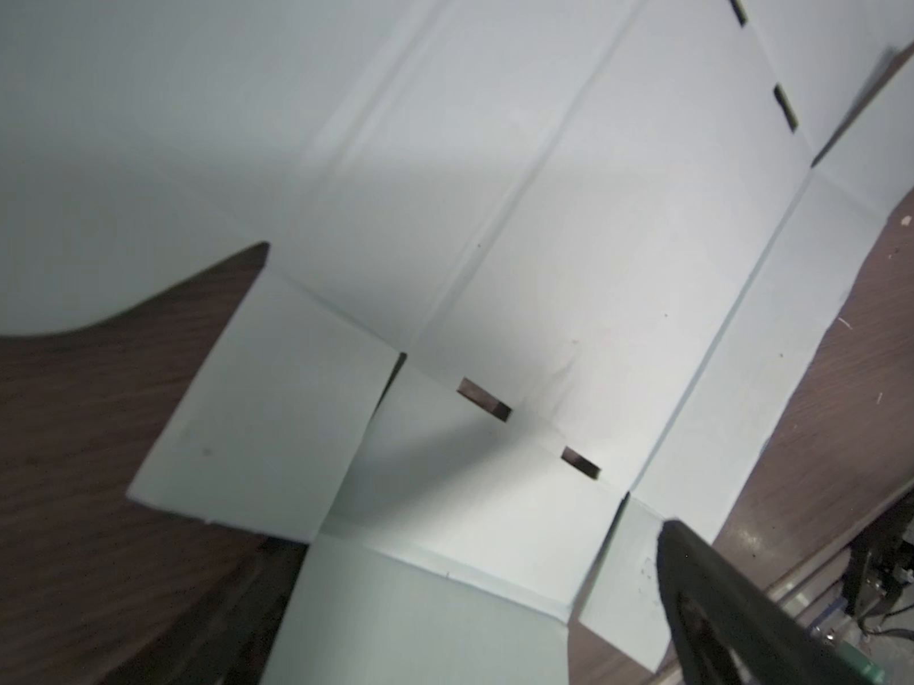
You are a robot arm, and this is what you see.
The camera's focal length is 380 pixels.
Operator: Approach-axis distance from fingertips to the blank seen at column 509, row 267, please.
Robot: approximately 1.6 inches
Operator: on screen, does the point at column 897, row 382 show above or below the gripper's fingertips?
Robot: above
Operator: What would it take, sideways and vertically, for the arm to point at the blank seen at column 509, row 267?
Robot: right by 0.4 inches / up by 2.1 inches
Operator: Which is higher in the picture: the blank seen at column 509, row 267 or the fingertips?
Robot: the blank seen at column 509, row 267
